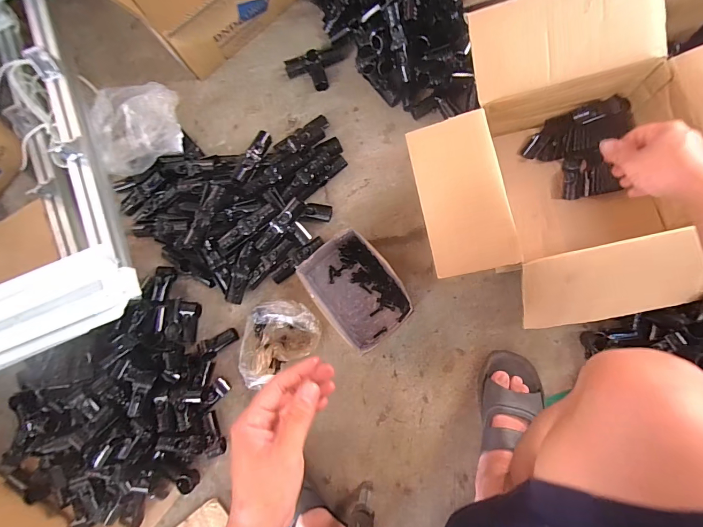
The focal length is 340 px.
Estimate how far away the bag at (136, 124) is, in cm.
74.5
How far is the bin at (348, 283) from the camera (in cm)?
64.8
